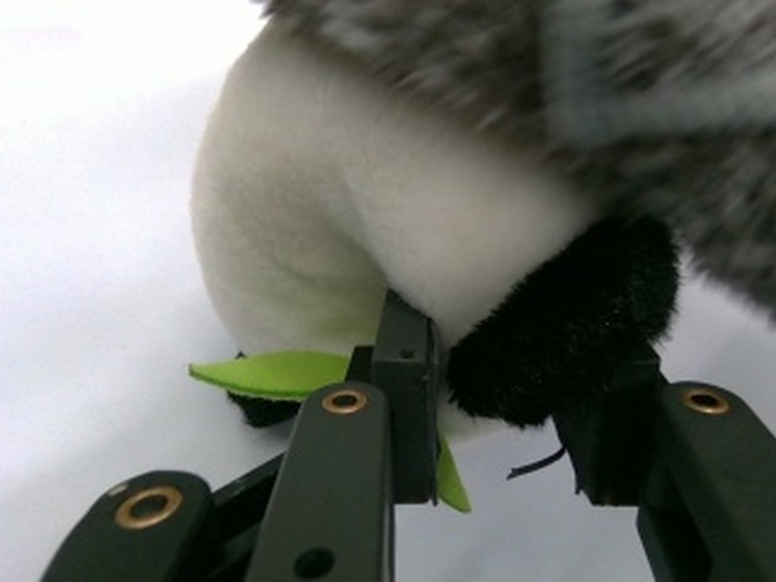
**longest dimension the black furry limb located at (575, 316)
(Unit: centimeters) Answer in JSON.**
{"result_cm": 4.0}

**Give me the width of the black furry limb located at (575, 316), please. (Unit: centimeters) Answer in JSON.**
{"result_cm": 1.9}

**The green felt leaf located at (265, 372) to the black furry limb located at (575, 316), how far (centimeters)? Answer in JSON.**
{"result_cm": 6.6}

